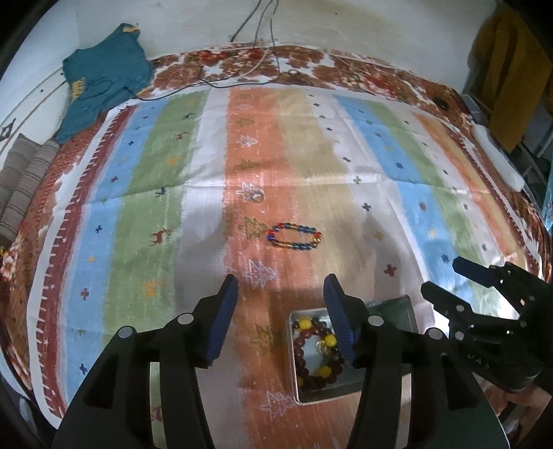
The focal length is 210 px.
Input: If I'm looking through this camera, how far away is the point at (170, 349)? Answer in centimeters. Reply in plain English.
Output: Its depth is about 6.0 cm.
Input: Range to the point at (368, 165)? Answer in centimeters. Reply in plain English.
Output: About 39.0 cm.
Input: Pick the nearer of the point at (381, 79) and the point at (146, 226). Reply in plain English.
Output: The nearer one is the point at (146, 226).
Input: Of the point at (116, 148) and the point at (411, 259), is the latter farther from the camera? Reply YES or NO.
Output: NO
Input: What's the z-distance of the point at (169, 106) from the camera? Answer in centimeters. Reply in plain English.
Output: Around 45.1 cm.
